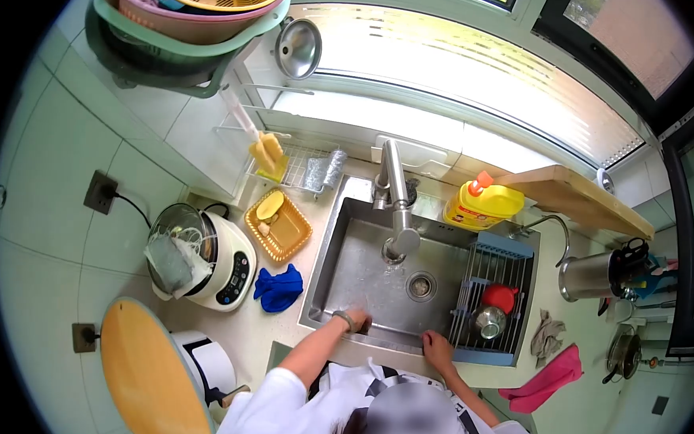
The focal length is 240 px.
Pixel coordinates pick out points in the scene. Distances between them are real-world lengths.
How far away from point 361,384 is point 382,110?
0.636m

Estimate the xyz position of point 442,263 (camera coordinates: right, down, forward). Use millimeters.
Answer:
(347, 167, 827)

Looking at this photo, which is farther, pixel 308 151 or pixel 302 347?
pixel 308 151

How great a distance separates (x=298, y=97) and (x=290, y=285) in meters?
0.518

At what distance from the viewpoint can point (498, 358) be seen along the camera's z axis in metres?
0.533

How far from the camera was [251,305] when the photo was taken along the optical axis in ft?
2.023

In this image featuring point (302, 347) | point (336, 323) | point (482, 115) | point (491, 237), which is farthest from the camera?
point (491, 237)

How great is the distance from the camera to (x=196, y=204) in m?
0.695

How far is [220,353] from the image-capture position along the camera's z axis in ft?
1.751

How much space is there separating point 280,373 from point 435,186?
60.8cm

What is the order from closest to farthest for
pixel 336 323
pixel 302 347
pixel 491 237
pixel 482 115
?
pixel 302 347, pixel 336 323, pixel 482 115, pixel 491 237

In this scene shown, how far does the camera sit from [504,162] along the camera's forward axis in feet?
1.778

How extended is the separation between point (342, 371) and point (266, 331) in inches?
9.80

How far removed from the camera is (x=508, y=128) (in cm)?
54.7

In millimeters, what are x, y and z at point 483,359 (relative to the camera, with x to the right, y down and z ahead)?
(392, 414, 541)

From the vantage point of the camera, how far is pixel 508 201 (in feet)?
1.464

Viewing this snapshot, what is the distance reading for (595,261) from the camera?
51.7cm

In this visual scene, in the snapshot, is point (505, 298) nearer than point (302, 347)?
No

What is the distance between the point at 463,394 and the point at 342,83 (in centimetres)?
83.3

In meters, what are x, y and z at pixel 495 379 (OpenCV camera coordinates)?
(0.432, 0.479, 0.501)

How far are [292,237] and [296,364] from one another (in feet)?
1.201

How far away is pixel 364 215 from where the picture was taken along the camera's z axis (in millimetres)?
859

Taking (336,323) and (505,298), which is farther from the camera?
(505,298)
